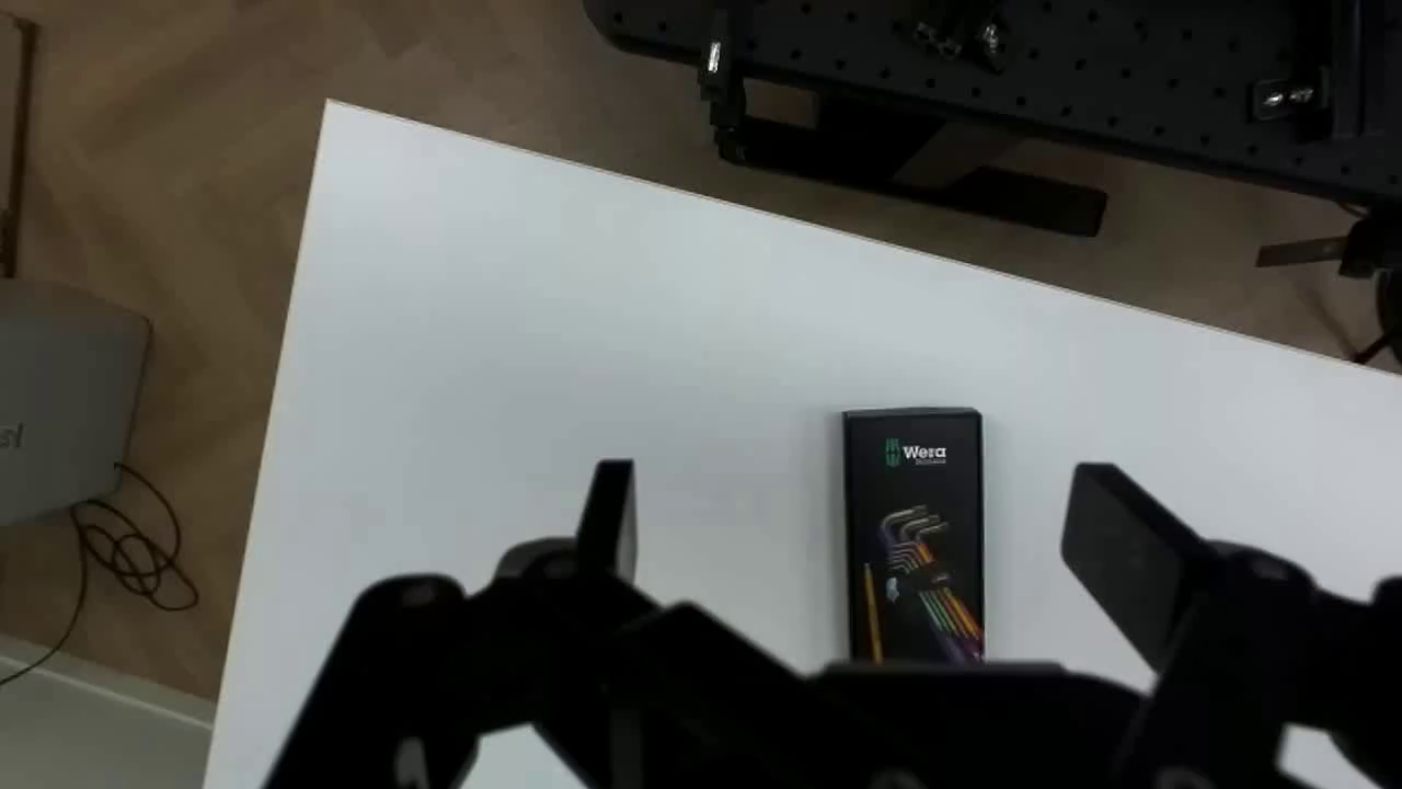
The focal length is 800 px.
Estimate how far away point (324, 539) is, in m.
0.650
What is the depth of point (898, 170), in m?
1.079
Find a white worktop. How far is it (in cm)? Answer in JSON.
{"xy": [493, 362], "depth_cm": 62.1}
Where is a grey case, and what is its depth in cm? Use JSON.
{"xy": [60, 396], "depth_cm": 124.1}
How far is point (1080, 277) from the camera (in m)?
1.326
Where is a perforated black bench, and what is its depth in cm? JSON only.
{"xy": [1116, 87], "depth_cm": 52.8}
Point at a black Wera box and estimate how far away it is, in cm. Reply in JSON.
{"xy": [916, 527], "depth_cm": 58.0}
